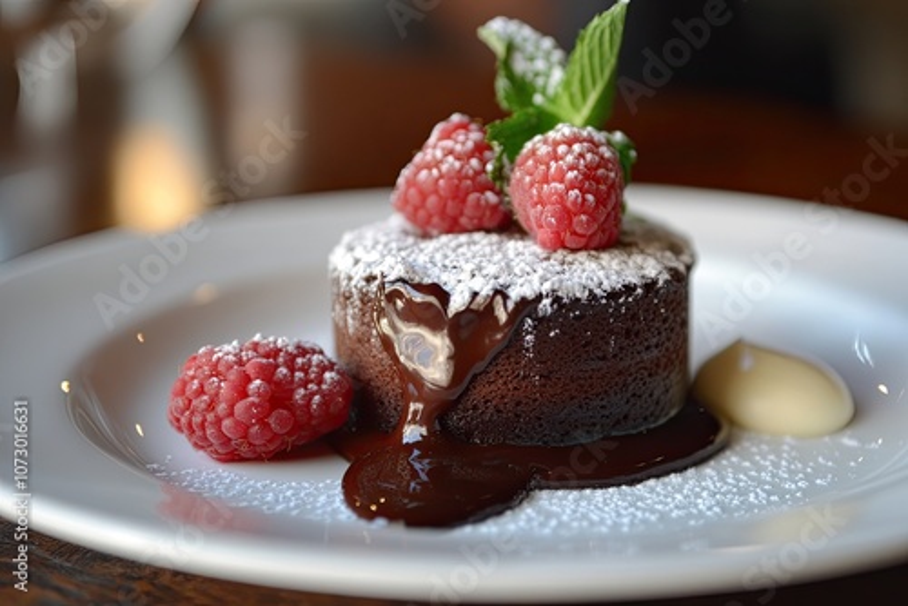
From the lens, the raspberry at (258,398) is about 31.6 cm away.
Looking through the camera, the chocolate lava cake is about 31.9 cm away.
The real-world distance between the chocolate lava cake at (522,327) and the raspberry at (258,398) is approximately 4.9 cm.
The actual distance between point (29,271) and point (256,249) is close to 6.3 cm.
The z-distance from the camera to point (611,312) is 32.5 cm.
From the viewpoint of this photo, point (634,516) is 29.6 cm away.
